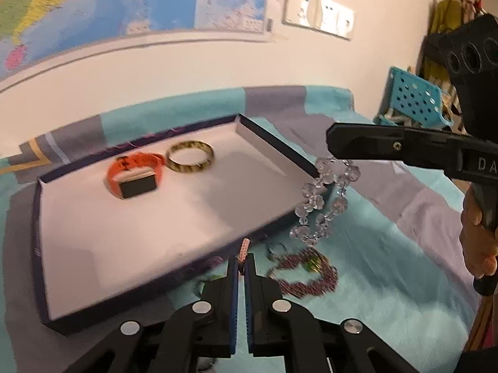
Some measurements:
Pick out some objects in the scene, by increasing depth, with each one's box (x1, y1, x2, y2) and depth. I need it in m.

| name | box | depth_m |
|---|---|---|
| orange smart watch | [107, 152, 166, 199] | 0.220 |
| gold patterned bangle | [165, 140, 215, 173] | 0.265 |
| turquoise plastic basket | [379, 67, 453, 129] | 0.599 |

